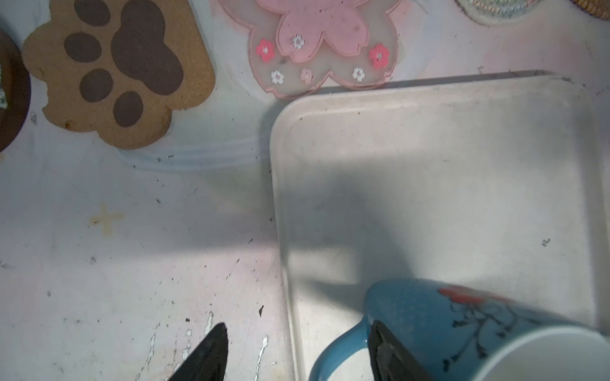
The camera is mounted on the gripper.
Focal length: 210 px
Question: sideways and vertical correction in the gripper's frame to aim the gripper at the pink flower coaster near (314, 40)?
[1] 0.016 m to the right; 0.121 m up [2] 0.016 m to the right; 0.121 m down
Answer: [1] 0.016 m to the right; 0.121 m up

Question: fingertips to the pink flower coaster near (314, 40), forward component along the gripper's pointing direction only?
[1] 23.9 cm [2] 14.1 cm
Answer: [2] 14.1 cm

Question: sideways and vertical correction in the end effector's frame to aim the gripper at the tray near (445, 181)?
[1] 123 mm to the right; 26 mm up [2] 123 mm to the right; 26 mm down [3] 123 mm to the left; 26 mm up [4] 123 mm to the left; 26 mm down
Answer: [1] 123 mm to the right; 26 mm up

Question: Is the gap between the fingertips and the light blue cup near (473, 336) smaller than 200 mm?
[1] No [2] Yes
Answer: [2] Yes

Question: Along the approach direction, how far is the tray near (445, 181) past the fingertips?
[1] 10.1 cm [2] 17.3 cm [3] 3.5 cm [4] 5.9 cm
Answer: [1] 10.1 cm

